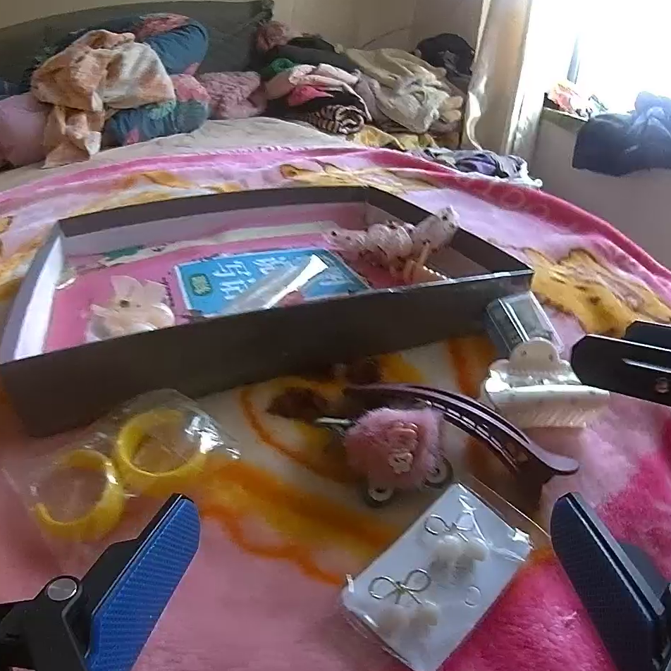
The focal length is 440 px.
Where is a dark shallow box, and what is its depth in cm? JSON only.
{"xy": [65, 388], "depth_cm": 14.5}
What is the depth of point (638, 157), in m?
1.252
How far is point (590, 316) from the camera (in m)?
0.309
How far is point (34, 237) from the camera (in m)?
0.327
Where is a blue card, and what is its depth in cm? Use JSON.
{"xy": [210, 282], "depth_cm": 26.7}
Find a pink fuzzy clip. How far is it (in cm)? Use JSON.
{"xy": [394, 448], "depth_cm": 15.3}
